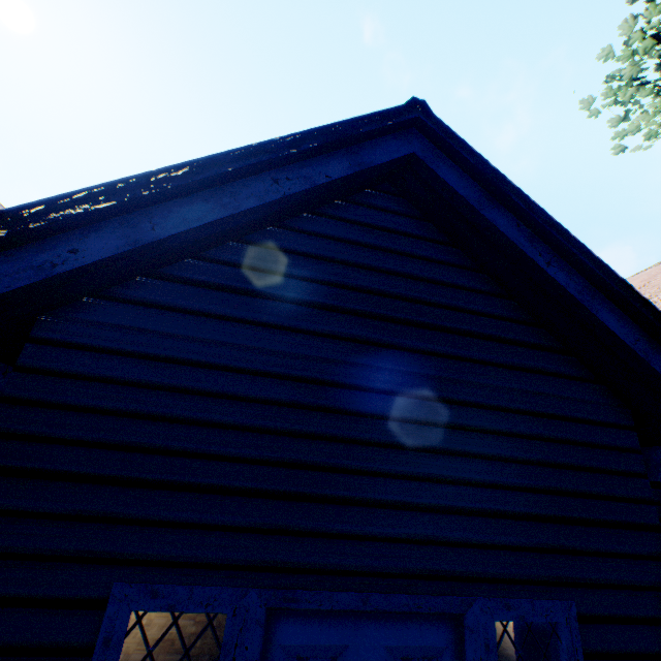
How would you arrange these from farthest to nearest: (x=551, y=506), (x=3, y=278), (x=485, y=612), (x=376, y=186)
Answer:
(x=376, y=186), (x=551, y=506), (x=485, y=612), (x=3, y=278)

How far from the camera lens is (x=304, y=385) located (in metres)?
2.08

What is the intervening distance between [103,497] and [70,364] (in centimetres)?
74

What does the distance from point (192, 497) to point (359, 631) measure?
111 centimetres

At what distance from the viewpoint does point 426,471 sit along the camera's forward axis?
2.05 metres

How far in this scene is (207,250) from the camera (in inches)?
89.2

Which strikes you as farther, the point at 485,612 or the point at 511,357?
the point at 511,357

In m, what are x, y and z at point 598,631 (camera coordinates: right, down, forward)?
(1.57, 1.76, 1.93)

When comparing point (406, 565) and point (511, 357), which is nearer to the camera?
point (406, 565)

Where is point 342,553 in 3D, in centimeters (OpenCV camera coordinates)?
(6, 121, 179)

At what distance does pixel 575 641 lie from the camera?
1.88m

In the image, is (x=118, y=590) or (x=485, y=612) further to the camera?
(x=485, y=612)

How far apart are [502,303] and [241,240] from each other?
2103mm

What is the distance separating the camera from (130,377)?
1878 millimetres

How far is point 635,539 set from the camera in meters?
2.19

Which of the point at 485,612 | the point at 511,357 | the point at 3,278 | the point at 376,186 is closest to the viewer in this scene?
the point at 3,278

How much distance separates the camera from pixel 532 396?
2.42 m

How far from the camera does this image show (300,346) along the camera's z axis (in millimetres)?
2166

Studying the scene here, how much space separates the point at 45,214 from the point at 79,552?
5.15 feet

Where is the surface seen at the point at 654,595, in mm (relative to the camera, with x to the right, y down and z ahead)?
(2040, 1669, 2082)

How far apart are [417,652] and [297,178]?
2711 millimetres

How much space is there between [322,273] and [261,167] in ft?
2.62

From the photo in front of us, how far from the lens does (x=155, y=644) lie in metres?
5.35
